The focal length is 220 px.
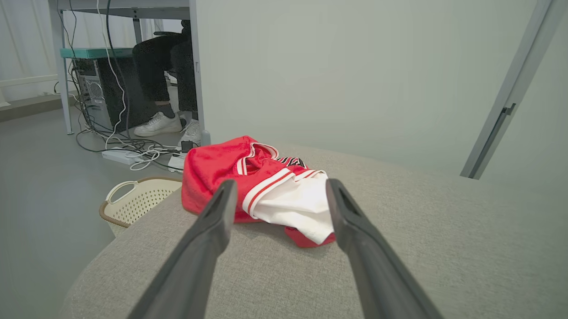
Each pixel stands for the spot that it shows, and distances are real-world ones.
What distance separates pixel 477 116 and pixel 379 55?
343 millimetres

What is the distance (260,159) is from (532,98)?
78.0 cm

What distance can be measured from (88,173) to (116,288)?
1.211 metres

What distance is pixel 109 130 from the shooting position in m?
1.341

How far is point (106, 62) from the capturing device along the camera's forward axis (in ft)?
3.940

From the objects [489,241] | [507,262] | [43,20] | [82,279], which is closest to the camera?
[82,279]

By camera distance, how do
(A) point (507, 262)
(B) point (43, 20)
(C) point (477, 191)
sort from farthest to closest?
(B) point (43, 20) → (C) point (477, 191) → (A) point (507, 262)

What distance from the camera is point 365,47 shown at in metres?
0.666

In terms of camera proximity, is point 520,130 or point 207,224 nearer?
point 207,224

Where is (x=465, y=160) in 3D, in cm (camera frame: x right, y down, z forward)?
(58.0, 0.2, 69.8)

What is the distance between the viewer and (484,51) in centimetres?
58.4

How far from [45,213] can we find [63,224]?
0.132 m

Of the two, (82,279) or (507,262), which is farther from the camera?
(507,262)

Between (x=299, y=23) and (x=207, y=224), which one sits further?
(x=299, y=23)

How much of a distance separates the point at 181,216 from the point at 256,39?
653mm

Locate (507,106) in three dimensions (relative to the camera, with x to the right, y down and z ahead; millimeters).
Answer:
(644, -155, 619)

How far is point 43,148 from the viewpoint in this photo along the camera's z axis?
1.284 meters

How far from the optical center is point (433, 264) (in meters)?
0.235

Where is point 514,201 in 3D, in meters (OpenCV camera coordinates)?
(0.405, 0.073, 0.371)

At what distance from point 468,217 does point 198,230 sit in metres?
0.385

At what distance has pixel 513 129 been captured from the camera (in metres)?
0.631

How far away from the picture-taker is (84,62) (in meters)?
1.172

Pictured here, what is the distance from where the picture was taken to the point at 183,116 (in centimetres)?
171.1
